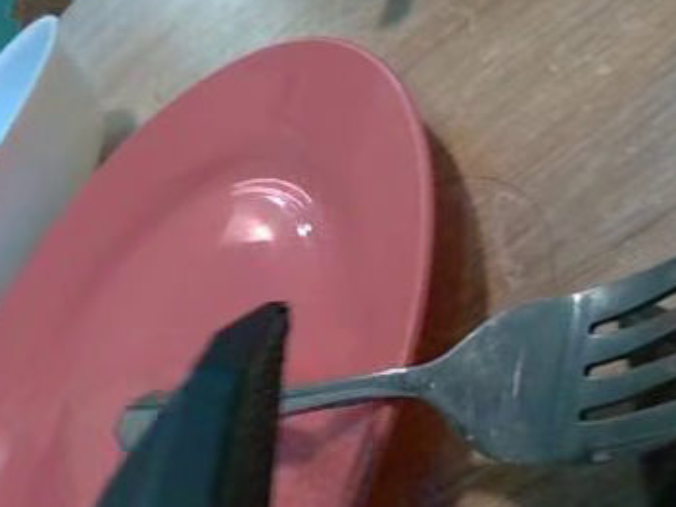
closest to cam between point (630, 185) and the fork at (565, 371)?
fork at (565, 371)
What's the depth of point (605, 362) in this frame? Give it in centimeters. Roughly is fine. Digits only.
9
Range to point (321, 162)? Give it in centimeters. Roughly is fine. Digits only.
19
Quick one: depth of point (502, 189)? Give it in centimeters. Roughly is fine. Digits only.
16
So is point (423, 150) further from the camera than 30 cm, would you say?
no
